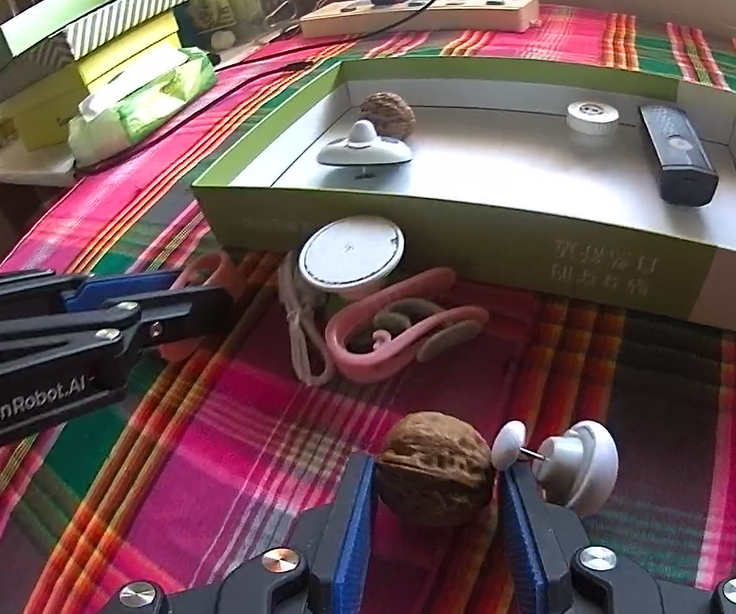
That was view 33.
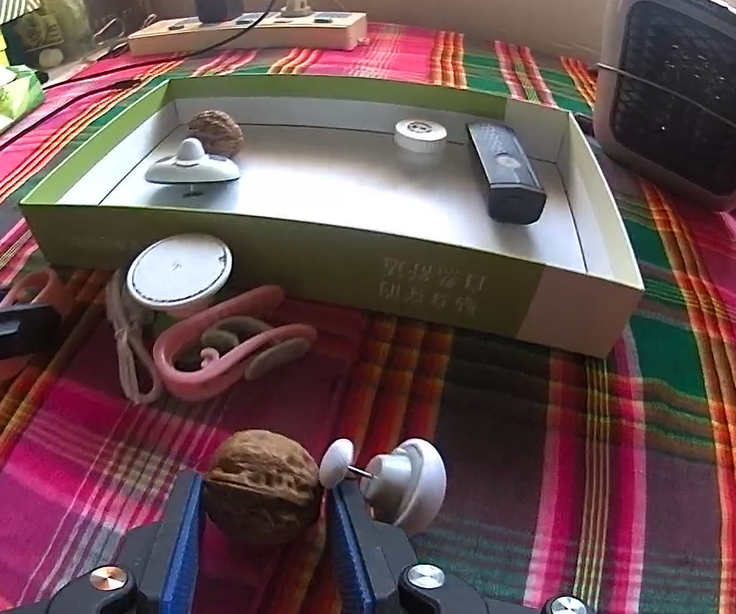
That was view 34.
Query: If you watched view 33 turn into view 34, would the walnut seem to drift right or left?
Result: left
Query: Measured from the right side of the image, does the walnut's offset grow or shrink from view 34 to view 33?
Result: shrink
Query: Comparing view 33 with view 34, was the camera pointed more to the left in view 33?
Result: yes
